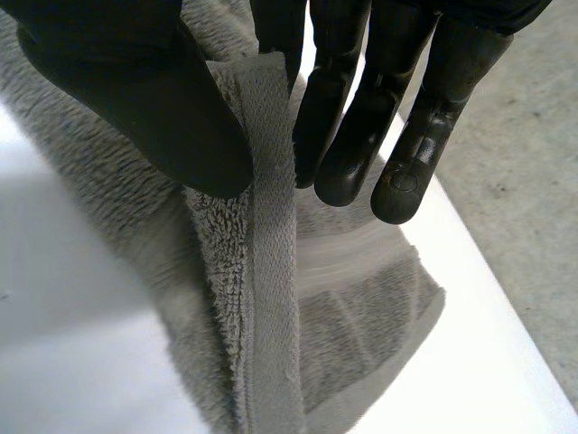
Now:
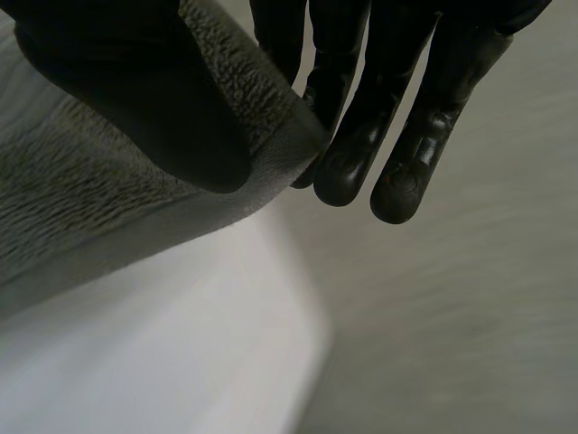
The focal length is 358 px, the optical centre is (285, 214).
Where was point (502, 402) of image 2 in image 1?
out of view
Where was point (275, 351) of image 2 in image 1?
out of view
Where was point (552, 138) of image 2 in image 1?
out of view
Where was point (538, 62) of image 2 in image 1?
out of view
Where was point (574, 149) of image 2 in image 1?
out of view
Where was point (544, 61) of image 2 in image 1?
out of view
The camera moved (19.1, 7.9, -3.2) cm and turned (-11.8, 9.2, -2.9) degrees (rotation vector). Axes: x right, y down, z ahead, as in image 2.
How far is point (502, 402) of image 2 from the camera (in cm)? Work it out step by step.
In image 1: out of view, so can't triangulate
Depth by eye: about 49.5 cm
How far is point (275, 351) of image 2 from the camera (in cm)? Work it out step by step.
In image 1: out of view, so can't triangulate
Depth by eye: about 41.1 cm
